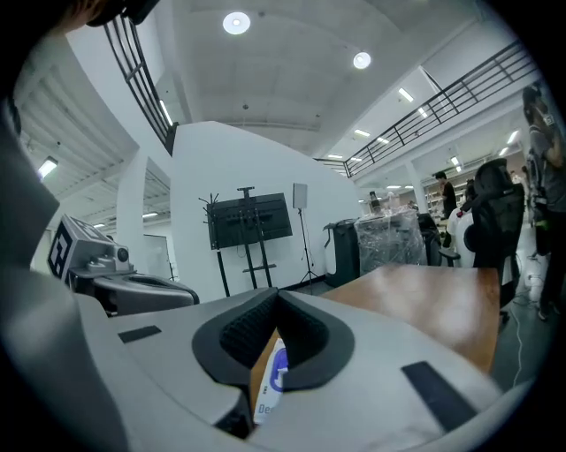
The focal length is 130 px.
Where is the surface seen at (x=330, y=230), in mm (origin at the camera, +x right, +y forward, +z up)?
(765, 1990, -90)

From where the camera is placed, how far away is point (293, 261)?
2.204m

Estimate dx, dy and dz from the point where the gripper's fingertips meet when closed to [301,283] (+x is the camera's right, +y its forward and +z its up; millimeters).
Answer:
(358, 2067, -959)

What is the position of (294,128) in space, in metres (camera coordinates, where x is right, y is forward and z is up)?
(0.598, 5.210, 4.329)

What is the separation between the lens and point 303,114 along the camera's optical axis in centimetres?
458.0

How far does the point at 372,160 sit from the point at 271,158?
390.8 cm

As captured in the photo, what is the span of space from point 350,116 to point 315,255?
5.331 meters

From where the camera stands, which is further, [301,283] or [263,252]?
[301,283]

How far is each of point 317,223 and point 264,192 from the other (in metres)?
1.090

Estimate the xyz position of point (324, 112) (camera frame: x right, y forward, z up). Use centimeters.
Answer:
(182.7, 450.4, 474.4)

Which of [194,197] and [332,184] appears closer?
[194,197]

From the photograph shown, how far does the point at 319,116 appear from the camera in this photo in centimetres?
476.2

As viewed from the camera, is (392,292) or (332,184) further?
(332,184)

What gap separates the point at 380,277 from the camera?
531mm

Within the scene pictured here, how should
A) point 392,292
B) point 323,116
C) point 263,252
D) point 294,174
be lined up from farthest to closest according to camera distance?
point 323,116 > point 294,174 > point 263,252 > point 392,292

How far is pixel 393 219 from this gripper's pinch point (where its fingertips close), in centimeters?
130.7

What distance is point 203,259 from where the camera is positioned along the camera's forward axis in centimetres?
187.6

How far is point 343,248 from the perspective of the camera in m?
1.774

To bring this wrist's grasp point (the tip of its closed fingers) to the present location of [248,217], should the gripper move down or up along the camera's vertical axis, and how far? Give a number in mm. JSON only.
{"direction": "up", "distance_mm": 156}

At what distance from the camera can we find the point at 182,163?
1935mm

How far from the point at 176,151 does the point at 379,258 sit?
3.411 metres

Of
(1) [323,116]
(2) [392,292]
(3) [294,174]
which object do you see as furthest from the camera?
(1) [323,116]

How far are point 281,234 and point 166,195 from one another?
3.288m

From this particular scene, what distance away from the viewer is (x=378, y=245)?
1065 mm

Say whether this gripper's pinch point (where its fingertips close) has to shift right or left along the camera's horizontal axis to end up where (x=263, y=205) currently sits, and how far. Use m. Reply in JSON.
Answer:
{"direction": "left", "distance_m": 0.237}

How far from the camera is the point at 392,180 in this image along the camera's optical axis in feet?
13.623

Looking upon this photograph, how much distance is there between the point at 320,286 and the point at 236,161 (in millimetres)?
2579
